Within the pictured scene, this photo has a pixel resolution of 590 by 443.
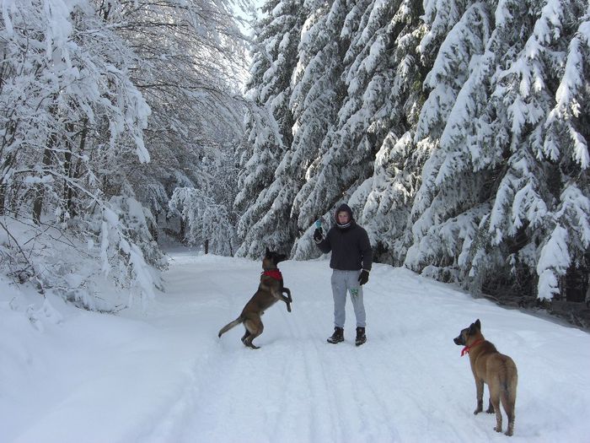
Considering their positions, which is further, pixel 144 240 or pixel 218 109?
pixel 144 240

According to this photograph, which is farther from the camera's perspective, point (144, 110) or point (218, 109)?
point (218, 109)

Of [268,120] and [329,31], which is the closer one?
[268,120]

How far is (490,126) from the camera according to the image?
8.58 m

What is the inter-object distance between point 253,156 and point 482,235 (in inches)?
528

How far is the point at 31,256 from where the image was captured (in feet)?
17.9

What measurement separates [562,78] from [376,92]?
19.7 ft

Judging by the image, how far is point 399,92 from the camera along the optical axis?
1212 cm

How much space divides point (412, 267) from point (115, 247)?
7114 millimetres

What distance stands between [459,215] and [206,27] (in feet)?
20.8

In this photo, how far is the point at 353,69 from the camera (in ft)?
44.3

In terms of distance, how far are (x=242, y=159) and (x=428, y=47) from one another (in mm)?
14266

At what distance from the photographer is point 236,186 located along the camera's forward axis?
36156 millimetres

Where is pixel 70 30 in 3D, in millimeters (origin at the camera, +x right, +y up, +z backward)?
(-1844, 1564, -3670)

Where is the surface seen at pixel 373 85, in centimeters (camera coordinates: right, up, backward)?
(226, 390, -1284)

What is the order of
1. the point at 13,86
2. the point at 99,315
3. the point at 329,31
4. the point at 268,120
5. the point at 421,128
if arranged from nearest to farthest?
1. the point at 13,86
2. the point at 99,315
3. the point at 268,120
4. the point at 421,128
5. the point at 329,31

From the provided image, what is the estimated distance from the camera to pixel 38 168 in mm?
4977

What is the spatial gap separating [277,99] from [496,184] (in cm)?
1081

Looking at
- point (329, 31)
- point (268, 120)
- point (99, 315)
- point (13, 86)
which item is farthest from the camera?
point (329, 31)

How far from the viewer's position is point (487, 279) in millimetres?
9938

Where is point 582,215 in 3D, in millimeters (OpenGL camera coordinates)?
(4625, 95, -7184)

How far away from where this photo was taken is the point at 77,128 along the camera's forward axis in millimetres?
6719

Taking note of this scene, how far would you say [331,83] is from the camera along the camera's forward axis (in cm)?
1619
